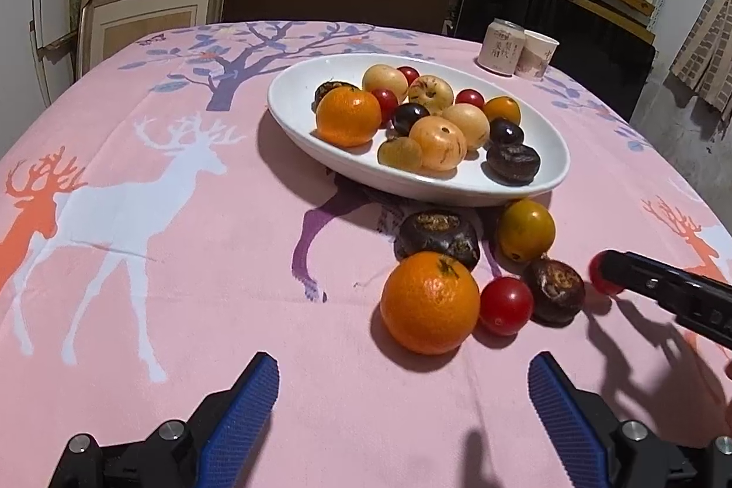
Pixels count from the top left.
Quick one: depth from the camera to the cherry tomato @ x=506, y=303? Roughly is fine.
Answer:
Looks like 17cm.
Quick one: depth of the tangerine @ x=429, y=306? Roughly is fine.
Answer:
Looks like 15cm.
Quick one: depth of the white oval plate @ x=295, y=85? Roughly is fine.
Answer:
Looks like 28cm.
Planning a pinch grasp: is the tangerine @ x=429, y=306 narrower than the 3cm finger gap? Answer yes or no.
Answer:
No
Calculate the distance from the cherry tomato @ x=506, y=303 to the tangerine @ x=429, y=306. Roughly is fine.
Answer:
4cm
